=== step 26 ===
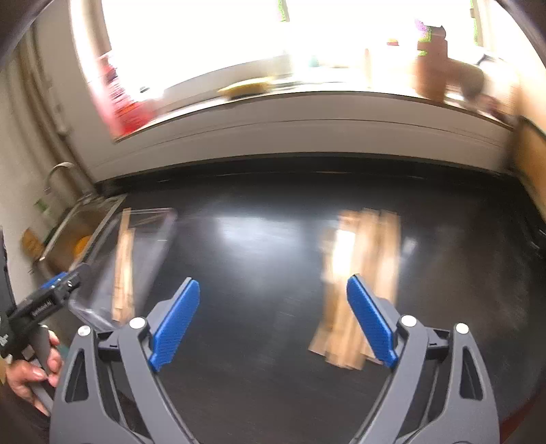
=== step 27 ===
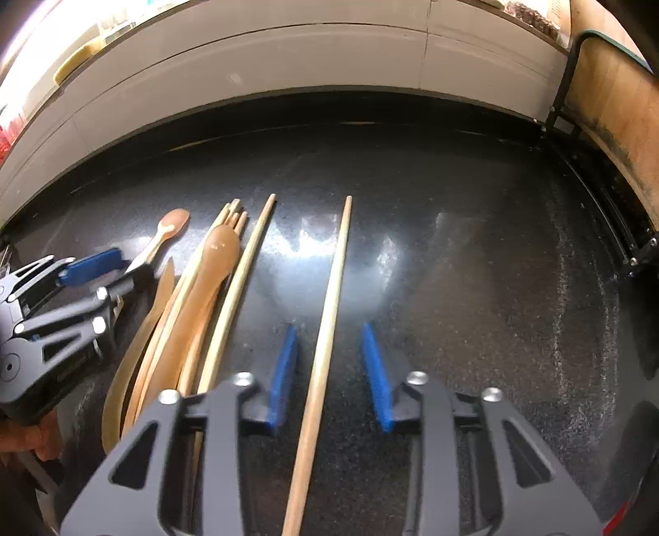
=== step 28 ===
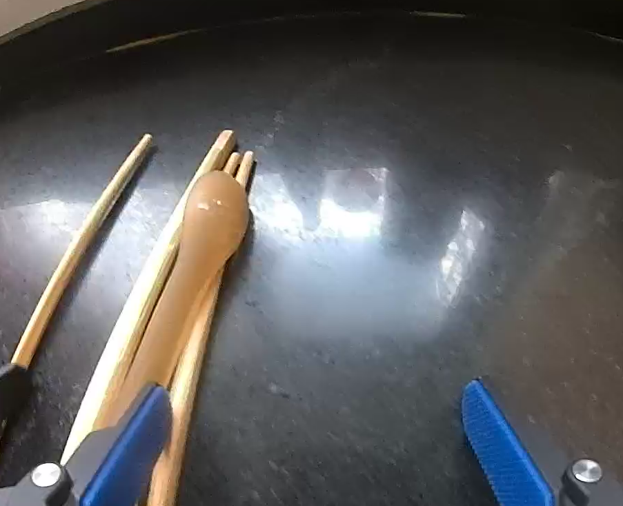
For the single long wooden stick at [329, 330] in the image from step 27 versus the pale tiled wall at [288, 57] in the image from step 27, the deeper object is the pale tiled wall.
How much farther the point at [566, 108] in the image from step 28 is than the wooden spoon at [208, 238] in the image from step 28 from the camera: 1.8 inches.
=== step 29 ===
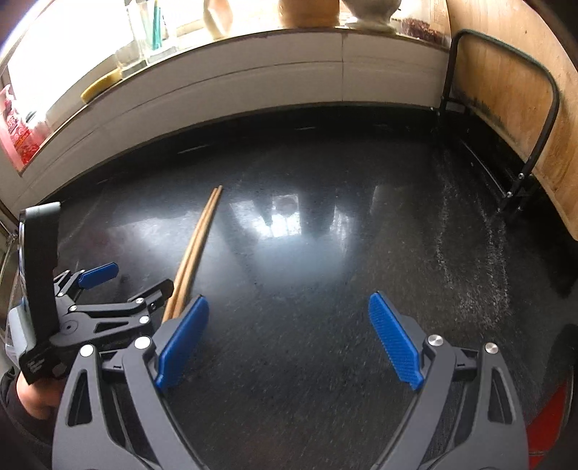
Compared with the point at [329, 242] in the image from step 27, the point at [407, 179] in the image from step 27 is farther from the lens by 1.3 inches.
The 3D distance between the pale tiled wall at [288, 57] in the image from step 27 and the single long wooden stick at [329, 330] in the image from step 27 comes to 10.0 inches.
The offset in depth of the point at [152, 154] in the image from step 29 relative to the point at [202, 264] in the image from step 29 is 4.9 inches.
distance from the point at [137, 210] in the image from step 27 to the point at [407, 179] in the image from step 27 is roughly 10.0 inches
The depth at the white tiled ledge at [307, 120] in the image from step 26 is 14.7 inches.
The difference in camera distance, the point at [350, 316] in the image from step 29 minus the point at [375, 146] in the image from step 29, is -5.1 inches.
